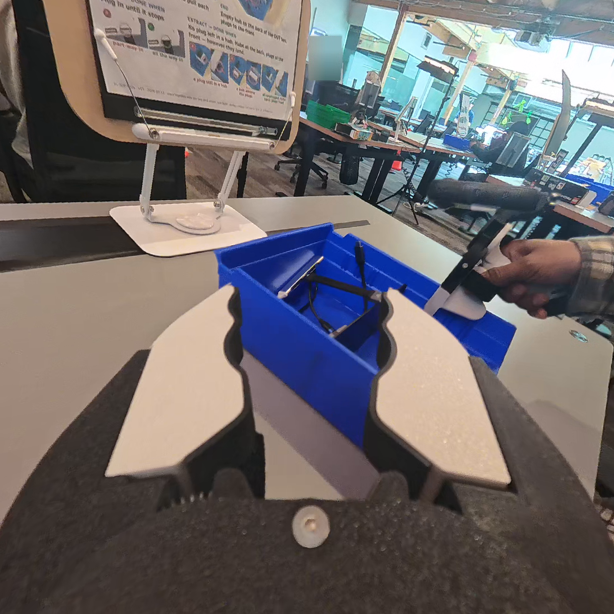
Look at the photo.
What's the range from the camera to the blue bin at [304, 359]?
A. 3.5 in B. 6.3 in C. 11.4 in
C
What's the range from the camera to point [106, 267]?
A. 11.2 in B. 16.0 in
B
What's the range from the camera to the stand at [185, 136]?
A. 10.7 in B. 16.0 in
B
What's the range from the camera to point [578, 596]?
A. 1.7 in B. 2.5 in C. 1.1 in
A
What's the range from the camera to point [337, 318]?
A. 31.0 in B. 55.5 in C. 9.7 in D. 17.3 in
D
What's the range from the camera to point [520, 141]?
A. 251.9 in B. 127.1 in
B
